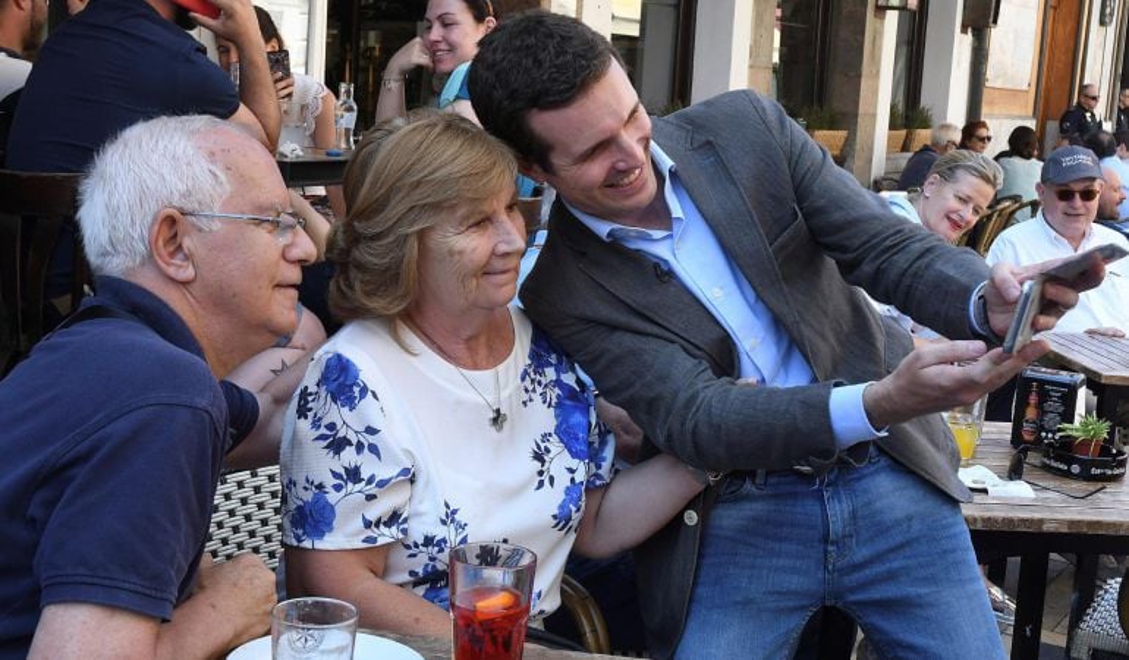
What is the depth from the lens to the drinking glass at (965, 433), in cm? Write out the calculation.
Edges: (965, 405), (965, 462)
Physical size across the view ≈ 13.2 cm
Size in pixels = 462 - 405 = 57 px
Focal length ≈ 1390 px
Depth = focal length * physical size / size in pixels = 1390 * 13.2 / 57 = 321.9 cm
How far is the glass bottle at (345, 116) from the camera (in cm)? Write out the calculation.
Edges: (346, 82), (346, 150)
Physical size across the view ≈ 29.1 cm
Size in pixels = 150 - 82 = 68 px
Depth = focal length * physical size / size in pixels = 1390 * 29.1 / 68 = 594.8 cm
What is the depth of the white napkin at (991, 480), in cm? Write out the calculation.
Edges: (958, 470), (1035, 496)
Physical size across the view ≈ 17.9 cm
Size in pixels = sqrt((1035 - 958)^2 + (496 - 470)^2) = 81 px
Depth = focal length * physical size / size in pixels = 1390 * 17.9 / 81 = 307.2 cm
